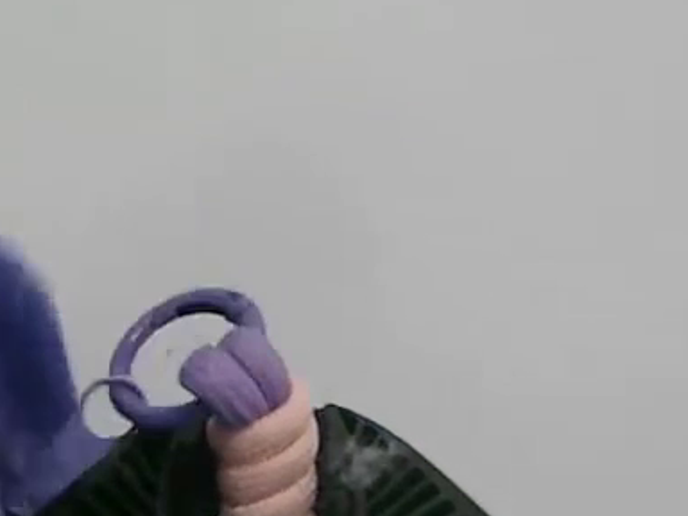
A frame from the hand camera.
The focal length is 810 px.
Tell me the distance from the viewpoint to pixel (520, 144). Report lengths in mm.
473 millimeters.
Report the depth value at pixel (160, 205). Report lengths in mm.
453 millimeters.
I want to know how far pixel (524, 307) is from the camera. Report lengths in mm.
503 millimeters.
